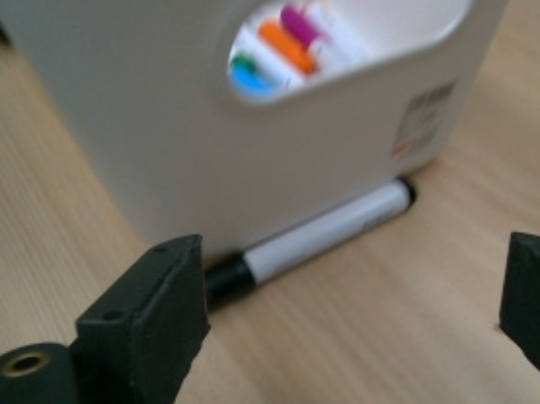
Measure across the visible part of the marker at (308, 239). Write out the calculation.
Actual size ≈ 1.4 cm
Edges: (301, 224), (316, 254)
Size in the image = √((316 - 301)² + (254 - 224)²) = 34 px
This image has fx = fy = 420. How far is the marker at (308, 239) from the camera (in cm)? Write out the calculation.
Depth = focal length · actual size / size in the image = 420 · 1.4 / 34 = 17.3 cm
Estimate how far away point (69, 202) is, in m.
0.205
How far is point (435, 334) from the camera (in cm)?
17.4
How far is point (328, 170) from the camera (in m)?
0.164
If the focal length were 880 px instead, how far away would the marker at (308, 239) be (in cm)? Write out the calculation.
Depth = focal length · actual size / size in the image = 880 · 1.4 / 34 = 36.2 cm
